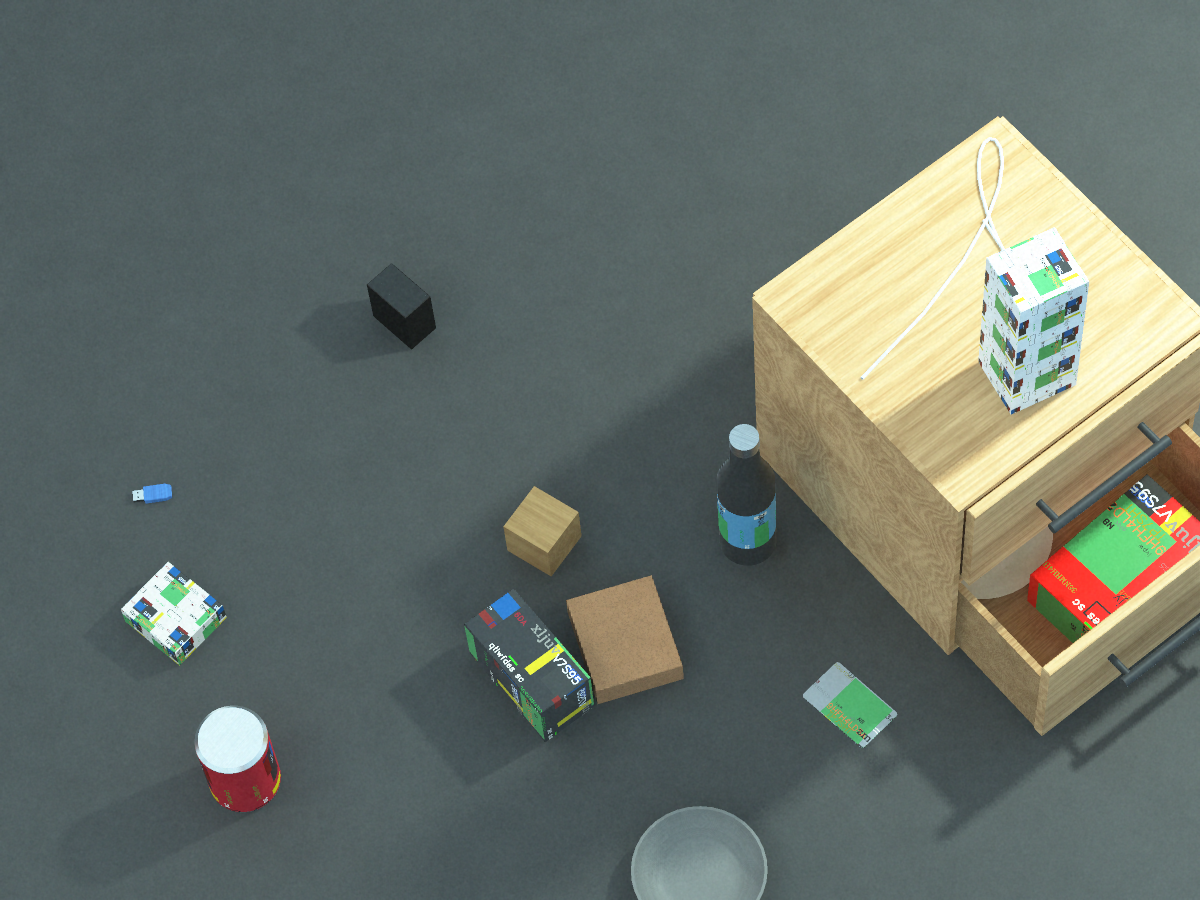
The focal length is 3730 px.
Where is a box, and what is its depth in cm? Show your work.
Position in the image: (1113, 558)
Opposite edges: (1046, 618), (1179, 504)
Size in the image = sqrt((1179 - 1046)^2 + (618 - 504)^2) = 175 px
True size ≈ 18.0 cm
Distance = focal length * true size / size in the image = 3730 * 18.0 / 175 = 383.7 cm
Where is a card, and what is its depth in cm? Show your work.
Position in the image: (850, 705)
Opposite edges: (820, 678), (880, 731)
Size in the image = sqrt((880 - 820)^2 + (731 - 678)^2) = 80 px
True size ≈ 8.4 cm
Distance = focal length * true size / size in the image = 3730 * 8.4 / 80 = 391.6 cm
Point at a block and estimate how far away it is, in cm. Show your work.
Position in the image: (542, 531)
Opposite edges: (524, 560), (560, 501)
Size in the image = sqrt((560 - 524)^2 + (560 - 501)^2) = 69 px
True size ≈ 7.4 cm
Distance = focal length * true size / size in the image = 3730 * 7.4 / 69 = 400.0 cm
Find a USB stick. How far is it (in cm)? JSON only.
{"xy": [153, 493], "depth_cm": 398.1}
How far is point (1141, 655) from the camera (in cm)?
382.4
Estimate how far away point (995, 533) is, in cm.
364.1
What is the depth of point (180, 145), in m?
4.194
